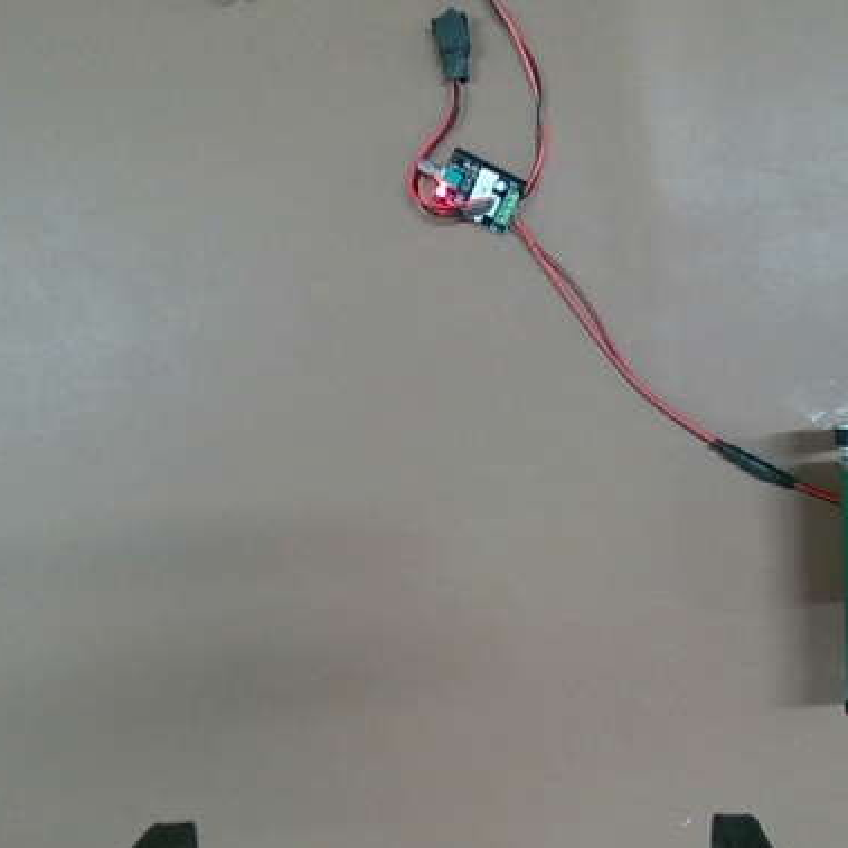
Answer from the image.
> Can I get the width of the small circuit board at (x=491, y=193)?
Around 1.9 in
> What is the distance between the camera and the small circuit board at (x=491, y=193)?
Around 20.8 in
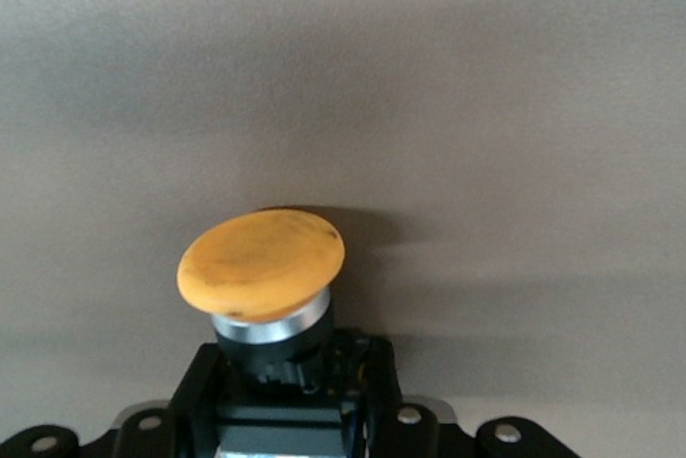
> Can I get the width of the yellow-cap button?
Around 1.4 in
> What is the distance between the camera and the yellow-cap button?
Around 4.9 in
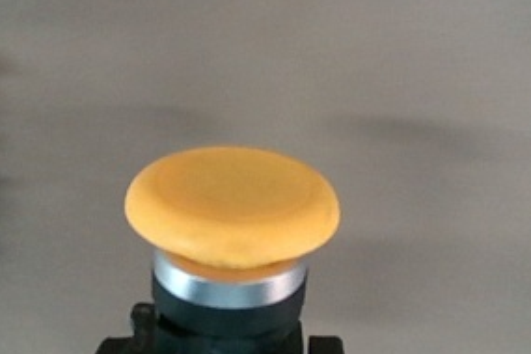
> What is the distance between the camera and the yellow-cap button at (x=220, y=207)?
Around 4.8 in
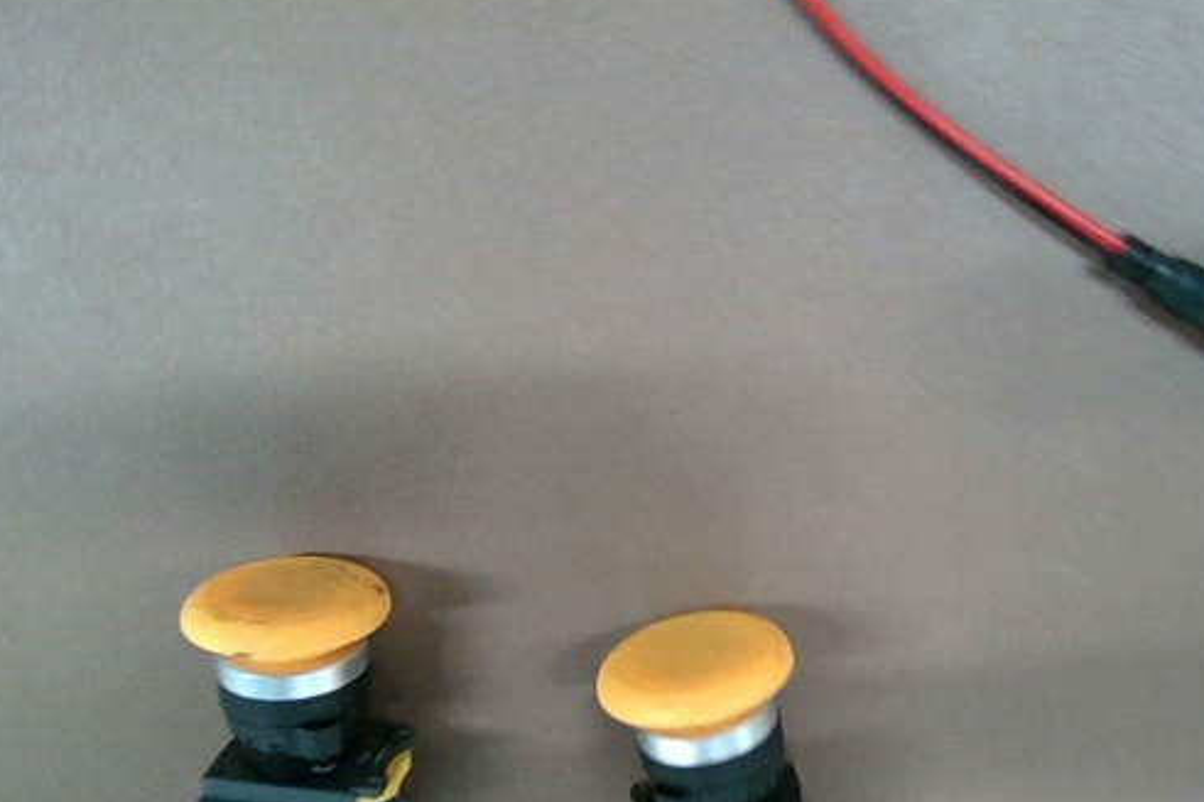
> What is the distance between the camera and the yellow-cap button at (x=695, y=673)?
Around 7.1 in
